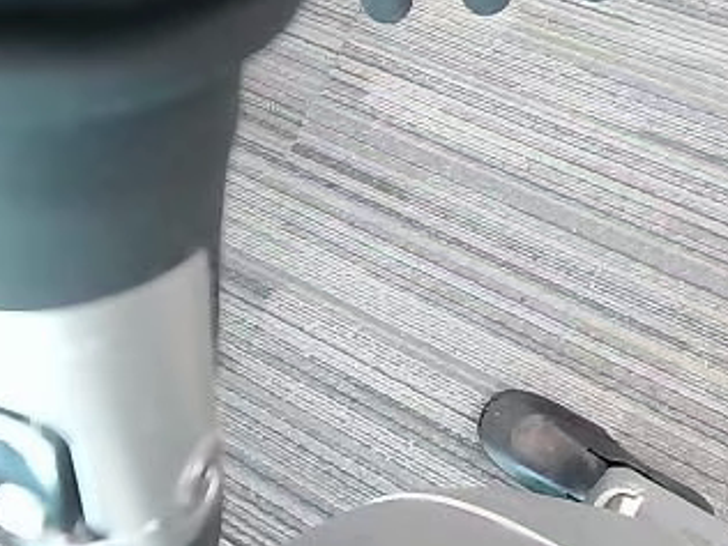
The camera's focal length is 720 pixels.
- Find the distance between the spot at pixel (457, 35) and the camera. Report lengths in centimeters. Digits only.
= 65.1
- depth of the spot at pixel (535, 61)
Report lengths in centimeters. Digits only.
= 63.2
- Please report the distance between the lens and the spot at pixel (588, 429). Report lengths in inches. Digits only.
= 22.7
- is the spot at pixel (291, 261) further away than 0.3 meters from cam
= Yes
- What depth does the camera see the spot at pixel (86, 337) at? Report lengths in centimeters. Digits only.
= 6.2
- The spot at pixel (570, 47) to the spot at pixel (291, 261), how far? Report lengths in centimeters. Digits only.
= 31.1
